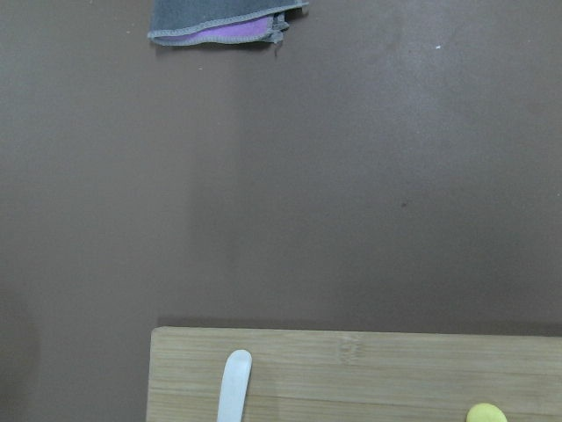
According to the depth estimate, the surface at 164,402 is 288 mm from the camera.
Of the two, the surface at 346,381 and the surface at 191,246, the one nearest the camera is the surface at 346,381.
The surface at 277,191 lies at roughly 312 mm from the camera.
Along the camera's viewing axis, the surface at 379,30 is 316 mm out.
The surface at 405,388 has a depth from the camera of 255 mm.
